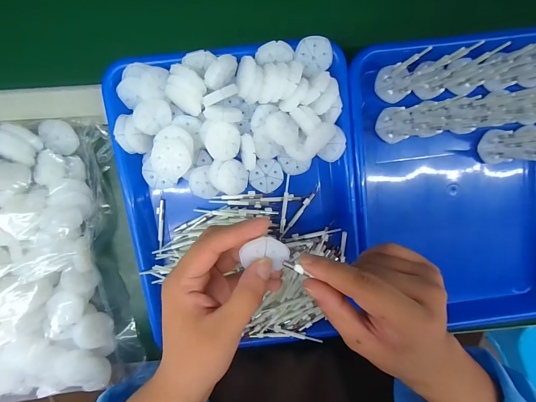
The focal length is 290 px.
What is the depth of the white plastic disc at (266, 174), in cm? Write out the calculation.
Edges: (249, 176), (283, 176)
Actual size ≈ 4.0 cm
Size in pixels = 283 - 249 = 34 px
Depth = focal length * actual size / size in pixels = 290 * 4.0 / 34 = 34.1 cm
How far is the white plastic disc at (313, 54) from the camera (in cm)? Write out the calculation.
Edges: (311, 36), (311, 77)
Actual size ≈ 4.2 cm
Size in pixels = 77 - 36 = 41 px
Depth = focal length * actual size / size in pixels = 290 * 4.2 / 41 = 29.7 cm
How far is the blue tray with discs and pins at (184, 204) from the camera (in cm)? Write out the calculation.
Edges: (239, 45), (241, 346)
Actual size ≈ 32.6 cm
Size in pixels = sqrt((241 - 239)^2 + (346 - 45)^2) = 301 px
Depth = focal length * actual size / size in pixels = 290 * 32.6 / 301 = 31.4 cm
